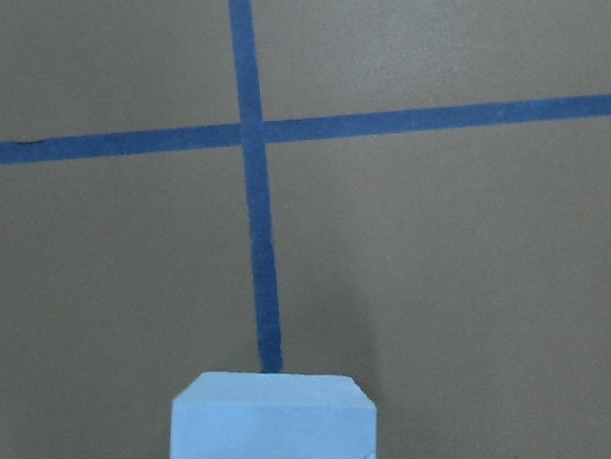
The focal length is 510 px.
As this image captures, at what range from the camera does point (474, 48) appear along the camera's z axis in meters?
0.231

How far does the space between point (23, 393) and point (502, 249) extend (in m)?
0.205

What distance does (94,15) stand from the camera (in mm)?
224

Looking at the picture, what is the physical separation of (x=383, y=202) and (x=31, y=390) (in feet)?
0.536

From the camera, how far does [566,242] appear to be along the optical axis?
0.221 meters

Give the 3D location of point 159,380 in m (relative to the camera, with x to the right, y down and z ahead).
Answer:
(-0.059, 0.061, 0.205)

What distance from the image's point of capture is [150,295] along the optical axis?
210mm

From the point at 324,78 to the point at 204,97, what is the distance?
0.053 metres

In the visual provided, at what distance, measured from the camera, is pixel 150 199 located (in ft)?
0.706

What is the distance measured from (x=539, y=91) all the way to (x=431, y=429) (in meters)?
0.152

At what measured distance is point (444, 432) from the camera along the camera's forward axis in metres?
0.208

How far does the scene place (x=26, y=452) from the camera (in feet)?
0.651

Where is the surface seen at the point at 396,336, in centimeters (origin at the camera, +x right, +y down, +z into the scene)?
(3.7, 4.4, 21.2)

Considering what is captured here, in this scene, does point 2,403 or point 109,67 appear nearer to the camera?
point 2,403

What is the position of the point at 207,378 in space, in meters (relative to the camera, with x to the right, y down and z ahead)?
(-0.034, 0.051, 0.175)

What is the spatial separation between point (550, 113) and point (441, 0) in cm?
7.0

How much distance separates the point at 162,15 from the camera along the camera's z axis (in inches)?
8.89

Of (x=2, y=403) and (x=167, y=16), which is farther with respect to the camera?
(x=167, y=16)

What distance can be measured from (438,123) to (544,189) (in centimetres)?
5.4

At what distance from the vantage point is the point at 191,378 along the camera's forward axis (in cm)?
20.6
